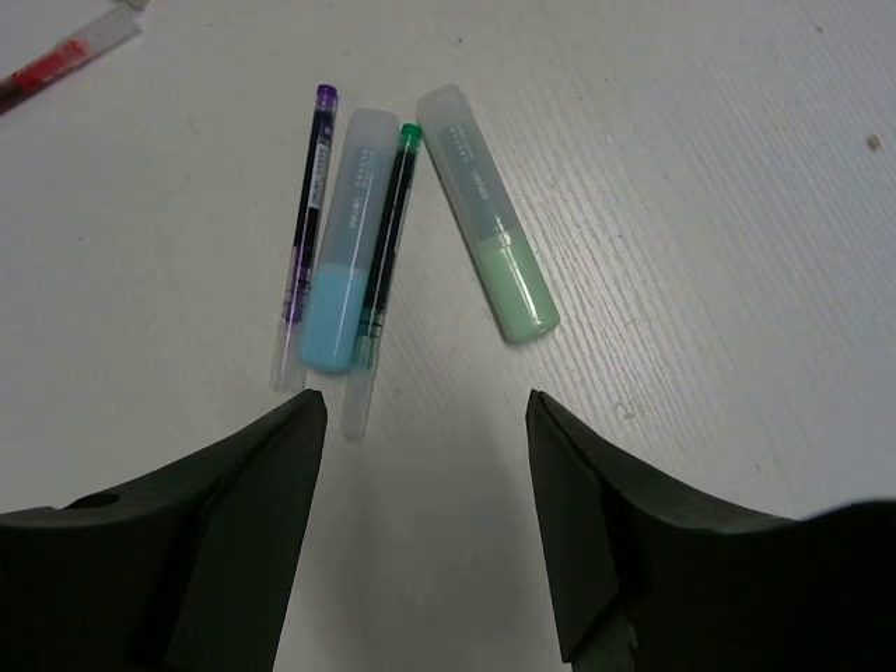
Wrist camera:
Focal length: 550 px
distance left right from fingers to the red pen at [49, 63]? Reply in plain English.
The sideways correction needed to align the end effector with the red pen at [49, 63] is 193 millimetres to the left.
How far must I push the gripper forward so the fingertips line up with the red pen at [49, 63]? Reply in plain English.
Measured along the approach axis, the fingertips are short of the red pen at [49, 63] by 195 millimetres.
Which way to the green bar at [490, 231] from the tool tip, left or right? Reply in plain English.
For alignment with the green bar at [490, 231], the direction of travel is right.
